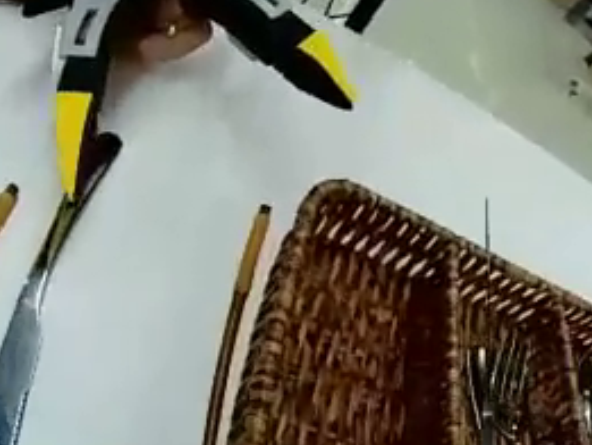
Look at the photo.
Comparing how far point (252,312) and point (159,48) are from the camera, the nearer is point (252,312).
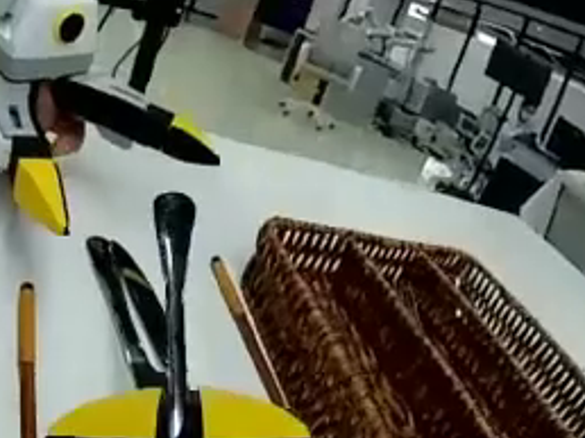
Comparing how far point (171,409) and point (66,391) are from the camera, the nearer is point (171,409).
